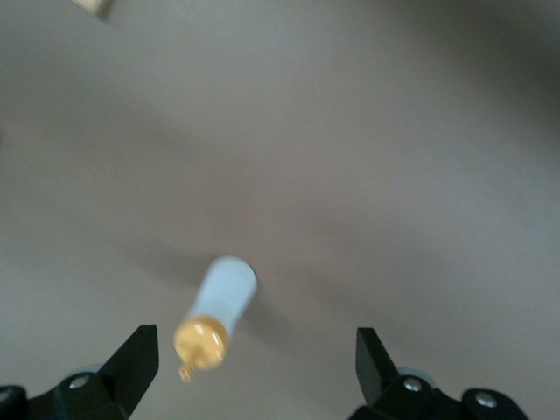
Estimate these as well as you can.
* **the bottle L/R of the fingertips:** Left
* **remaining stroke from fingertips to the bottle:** 17.7 centimeters
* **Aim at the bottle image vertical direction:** Down
